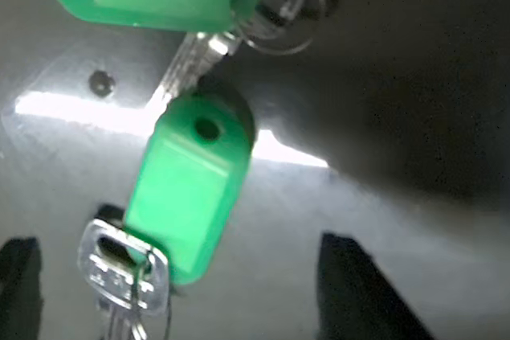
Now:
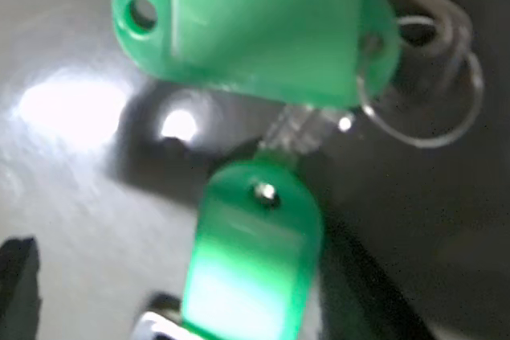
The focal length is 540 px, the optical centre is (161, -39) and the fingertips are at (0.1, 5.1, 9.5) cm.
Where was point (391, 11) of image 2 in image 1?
out of view
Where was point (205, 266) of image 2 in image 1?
[148, 184]
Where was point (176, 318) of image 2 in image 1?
[118, 224]
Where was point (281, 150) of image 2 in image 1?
[182, 74]
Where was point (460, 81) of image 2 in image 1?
[309, 3]
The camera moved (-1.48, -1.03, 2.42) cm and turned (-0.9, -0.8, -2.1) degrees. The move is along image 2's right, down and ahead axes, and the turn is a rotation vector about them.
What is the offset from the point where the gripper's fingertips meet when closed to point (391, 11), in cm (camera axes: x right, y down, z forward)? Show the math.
Match in image 1: out of view, so can't triangulate
Estimated depth ≈ 8.2 cm
Right of the camera = (x - centre x) × depth / focal length = (391 - 161) × 8.2 / 540 = 3.5 cm
Down from the camera = (y - centre y) × depth / focal length = (11 - (-39)) × 8.2 / 540 = 0.8 cm
Offset = (right, down, depth) - fingertips = (3.5, 0.8, 8.2) - (0.1, 5.1, 9.5) = (3.4, -4.3, -1.3) cm
Would the fingertips close on that exact spot? no
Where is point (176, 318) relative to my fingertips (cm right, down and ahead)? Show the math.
Match in image 1: (118, 224)
Lens distortion: small
Corrected for the turn = (118, 224) rotated by (0.9, 0.8, 2.1) degrees = (117, 212)
Disparity in y = 212 - 318 = -106 px
Pixels from centre = 212 - (-39) = 251 px
Depth = (focal length × move down - pixels from centre × move ahead) / disparity = (540 × (-1.03) - 251 × 2.42) / (-106) = (-556.2 - 607.42) / (-106) = -1163.62 / (-106) = 11.0 cm
Right of the camera ≈ 0.3 cm
Down from the camera ≈ 6.8 cm
Offset = (right, down, depth) - fingertips = (0.3, 6.8, 11.0) - (0.1, 5.1, 9.5) = (0.2, 1.7, 1.5) cm
Would the fingertips close on that exact spot? no
